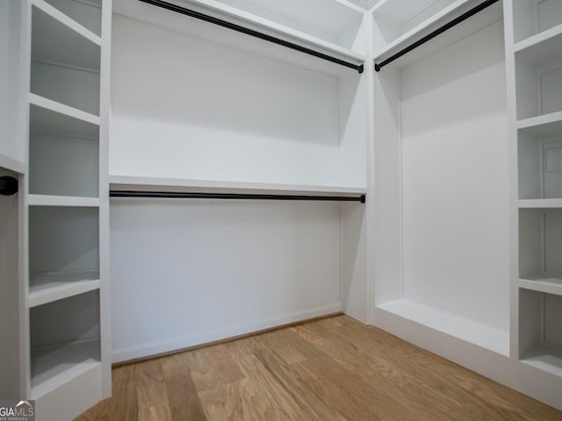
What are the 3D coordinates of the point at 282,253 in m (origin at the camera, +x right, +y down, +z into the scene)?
(0.01, 0.28, 1.76)

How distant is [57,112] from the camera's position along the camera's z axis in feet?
3.17

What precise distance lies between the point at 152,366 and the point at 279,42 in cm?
179

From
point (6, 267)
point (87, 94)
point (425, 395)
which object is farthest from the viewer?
point (87, 94)

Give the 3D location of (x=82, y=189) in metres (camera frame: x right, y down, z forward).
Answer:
(-0.92, -0.10, 1.27)

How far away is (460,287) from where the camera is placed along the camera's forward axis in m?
1.52

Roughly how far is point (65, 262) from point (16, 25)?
0.91 meters

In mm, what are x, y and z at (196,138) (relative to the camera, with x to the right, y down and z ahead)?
(-473, -404, 1526)

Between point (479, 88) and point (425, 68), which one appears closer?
point (479, 88)

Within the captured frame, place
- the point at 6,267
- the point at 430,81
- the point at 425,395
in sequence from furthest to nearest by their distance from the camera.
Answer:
the point at 430,81 → the point at 425,395 → the point at 6,267

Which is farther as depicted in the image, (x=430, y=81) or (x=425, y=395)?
(x=430, y=81)

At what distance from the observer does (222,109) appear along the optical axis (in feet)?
5.23

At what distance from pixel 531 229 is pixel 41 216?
2129 mm

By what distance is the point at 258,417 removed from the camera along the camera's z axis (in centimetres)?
97

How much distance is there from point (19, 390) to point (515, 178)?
189cm

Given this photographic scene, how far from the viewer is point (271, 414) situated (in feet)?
3.21

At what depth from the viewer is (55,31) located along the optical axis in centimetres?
101

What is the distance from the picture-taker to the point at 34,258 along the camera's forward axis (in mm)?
1197

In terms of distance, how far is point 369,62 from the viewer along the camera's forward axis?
1714 millimetres

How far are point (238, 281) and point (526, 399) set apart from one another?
54.6 inches

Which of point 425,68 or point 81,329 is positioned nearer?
point 81,329

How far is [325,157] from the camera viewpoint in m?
1.94

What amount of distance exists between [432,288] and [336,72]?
1598 millimetres
